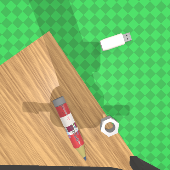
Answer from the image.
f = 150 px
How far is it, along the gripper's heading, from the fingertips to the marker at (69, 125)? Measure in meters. around 0.100 m
